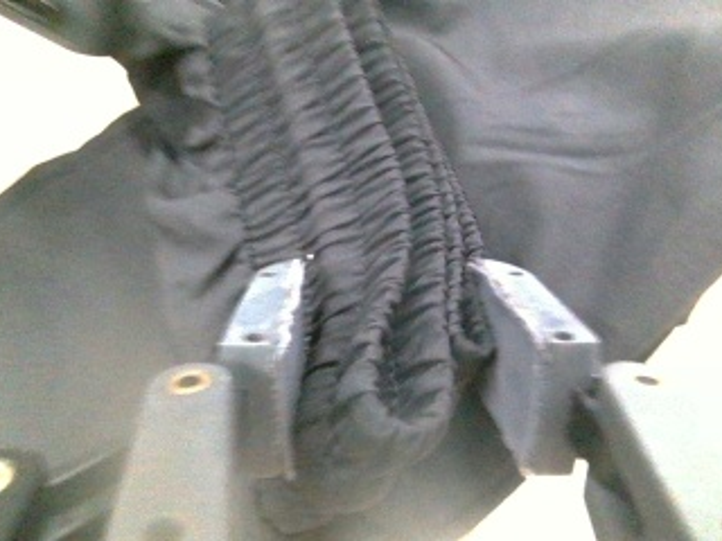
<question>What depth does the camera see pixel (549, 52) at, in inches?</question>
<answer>approximately 7.3 in</answer>
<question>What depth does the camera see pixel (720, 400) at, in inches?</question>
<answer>approximately 4.5 in</answer>
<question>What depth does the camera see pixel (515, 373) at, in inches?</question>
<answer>approximately 3.3 in</answer>
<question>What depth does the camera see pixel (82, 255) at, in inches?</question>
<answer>approximately 7.3 in</answer>
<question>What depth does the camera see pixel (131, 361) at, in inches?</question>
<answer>approximately 6.3 in</answer>
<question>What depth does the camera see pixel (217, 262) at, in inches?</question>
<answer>approximately 6.2 in</answer>
